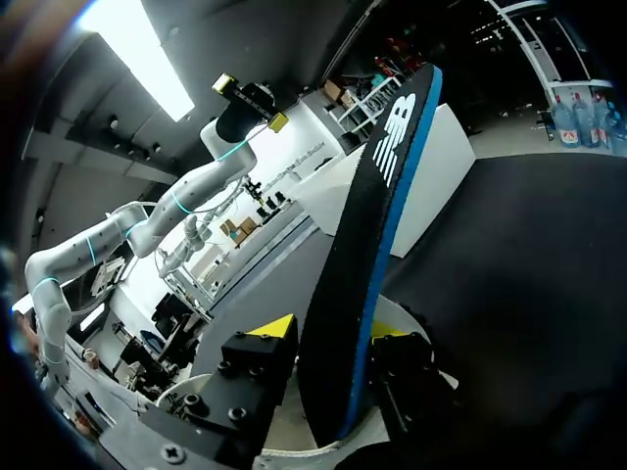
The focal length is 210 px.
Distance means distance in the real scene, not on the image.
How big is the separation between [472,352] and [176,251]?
1.92 metres

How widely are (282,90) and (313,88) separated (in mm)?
782

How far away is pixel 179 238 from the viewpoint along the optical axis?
150.92 inches

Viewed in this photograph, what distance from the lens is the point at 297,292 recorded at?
0.45 metres

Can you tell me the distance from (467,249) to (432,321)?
10.6 cm

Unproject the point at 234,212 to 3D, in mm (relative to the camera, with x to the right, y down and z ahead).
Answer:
(-2016, -603, 4083)

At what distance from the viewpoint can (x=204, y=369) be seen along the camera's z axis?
436mm

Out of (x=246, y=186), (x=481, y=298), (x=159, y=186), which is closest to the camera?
(x=481, y=298)

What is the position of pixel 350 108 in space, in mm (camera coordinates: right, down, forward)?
(468, -2841, 3729)

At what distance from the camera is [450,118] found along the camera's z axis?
0.984 ft

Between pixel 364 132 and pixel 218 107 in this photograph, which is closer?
pixel 218 107

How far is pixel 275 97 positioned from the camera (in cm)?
393.3

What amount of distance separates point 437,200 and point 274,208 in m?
3.66

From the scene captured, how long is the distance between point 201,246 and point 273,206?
2.39m

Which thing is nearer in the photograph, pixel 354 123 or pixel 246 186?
pixel 246 186

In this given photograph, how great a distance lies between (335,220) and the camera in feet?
1.43

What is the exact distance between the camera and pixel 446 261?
231 mm

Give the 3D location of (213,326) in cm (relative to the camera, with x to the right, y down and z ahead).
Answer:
(-48.1, 35.8, 70.9)

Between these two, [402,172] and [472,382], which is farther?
[472,382]

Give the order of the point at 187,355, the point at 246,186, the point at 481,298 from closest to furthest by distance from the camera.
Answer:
the point at 481,298, the point at 246,186, the point at 187,355

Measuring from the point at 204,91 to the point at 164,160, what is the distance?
5.816 ft

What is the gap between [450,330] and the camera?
16.1 centimetres

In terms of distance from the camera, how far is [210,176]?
447 millimetres
